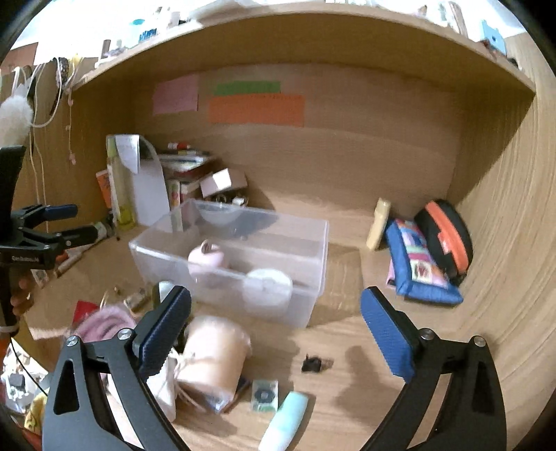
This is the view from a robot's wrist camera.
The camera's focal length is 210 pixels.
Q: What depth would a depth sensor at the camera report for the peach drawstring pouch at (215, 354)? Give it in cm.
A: approximately 15.0 cm
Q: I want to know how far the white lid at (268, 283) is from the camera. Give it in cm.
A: approximately 21.4 cm
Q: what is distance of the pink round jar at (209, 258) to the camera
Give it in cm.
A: approximately 28.6 cm
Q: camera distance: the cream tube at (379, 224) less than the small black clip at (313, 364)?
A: no
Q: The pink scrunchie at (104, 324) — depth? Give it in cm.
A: approximately 17.9 cm
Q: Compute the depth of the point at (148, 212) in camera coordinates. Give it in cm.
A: approximately 41.8 cm
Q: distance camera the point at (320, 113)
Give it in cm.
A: approximately 34.7 cm
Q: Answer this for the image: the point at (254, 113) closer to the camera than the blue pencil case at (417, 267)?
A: no
